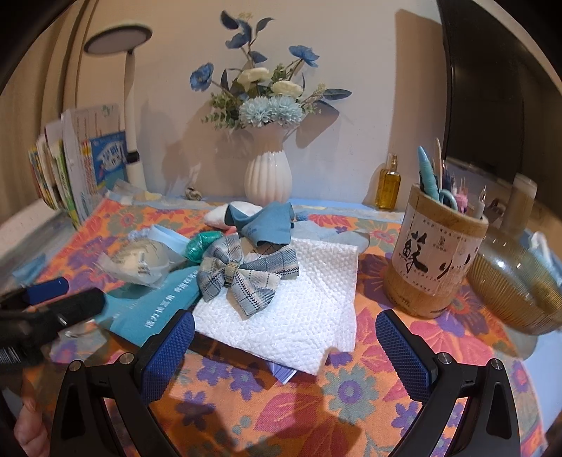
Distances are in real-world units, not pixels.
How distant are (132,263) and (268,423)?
169 millimetres

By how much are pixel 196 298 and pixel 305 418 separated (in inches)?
4.74

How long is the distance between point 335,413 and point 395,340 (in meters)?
0.09

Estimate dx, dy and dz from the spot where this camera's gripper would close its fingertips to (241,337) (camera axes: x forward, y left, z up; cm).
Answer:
(0.2, 2.8, -2.1)

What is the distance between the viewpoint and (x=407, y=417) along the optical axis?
10.7 centimetres

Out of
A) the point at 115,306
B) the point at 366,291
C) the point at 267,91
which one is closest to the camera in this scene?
the point at 115,306

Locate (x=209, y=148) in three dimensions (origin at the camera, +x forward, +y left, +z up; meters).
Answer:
(0.456, 0.176, 0.240)

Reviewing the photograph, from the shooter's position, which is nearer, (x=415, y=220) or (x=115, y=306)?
(x=115, y=306)

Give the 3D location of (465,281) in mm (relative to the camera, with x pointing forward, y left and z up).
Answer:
(240, -275, -48)

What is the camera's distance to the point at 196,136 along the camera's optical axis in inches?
17.30

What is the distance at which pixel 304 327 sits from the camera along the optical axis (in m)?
0.14

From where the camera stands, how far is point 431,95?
0.32m

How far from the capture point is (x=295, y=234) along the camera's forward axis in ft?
0.63

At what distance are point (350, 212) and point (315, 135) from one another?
18.8 cm

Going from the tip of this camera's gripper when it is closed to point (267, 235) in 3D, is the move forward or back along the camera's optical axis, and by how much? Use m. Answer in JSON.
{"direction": "forward", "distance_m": 0.039}

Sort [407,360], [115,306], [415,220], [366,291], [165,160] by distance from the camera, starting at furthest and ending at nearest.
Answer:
[165,160], [366,291], [415,220], [115,306], [407,360]

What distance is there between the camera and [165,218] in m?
0.37

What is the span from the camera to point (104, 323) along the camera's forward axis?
0.403 ft

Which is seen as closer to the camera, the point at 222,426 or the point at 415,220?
the point at 222,426

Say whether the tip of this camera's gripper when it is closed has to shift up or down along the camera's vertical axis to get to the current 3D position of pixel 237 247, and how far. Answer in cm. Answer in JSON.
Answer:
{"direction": "up", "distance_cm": 3.8}

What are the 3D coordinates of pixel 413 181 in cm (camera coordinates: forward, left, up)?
(45.1, -32.4, 16.9)

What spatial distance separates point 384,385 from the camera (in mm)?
136

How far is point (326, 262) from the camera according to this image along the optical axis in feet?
0.53

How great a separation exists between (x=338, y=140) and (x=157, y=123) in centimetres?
45.2

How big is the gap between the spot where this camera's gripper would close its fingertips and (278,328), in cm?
1.8

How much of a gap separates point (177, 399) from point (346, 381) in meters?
0.13
